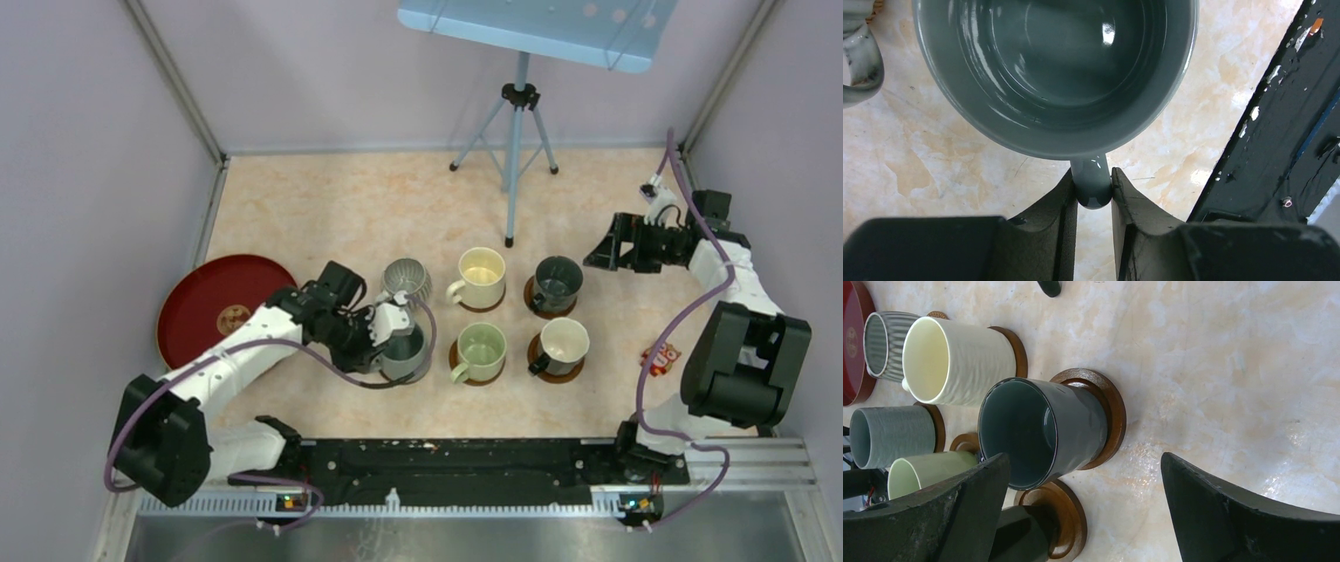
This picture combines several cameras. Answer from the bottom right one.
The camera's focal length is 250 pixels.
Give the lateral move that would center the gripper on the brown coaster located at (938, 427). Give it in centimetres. 25.4 to the left
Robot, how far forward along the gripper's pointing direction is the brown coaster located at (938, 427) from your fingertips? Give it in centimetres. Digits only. 18.8
